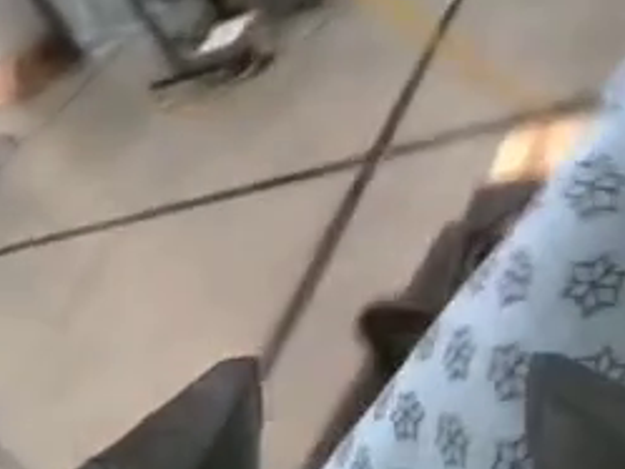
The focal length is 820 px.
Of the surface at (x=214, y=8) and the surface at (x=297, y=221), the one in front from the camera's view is the surface at (x=297, y=221).
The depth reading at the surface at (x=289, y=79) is three hundred eighty-one centimetres.
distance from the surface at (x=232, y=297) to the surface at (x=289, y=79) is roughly one hundred fifty-six centimetres
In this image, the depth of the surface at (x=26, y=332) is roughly three hundred seven centimetres.
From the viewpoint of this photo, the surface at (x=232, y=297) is two hundred fifty-seven centimetres away.
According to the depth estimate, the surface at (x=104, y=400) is two hundred forty-six centimetres from the camera.
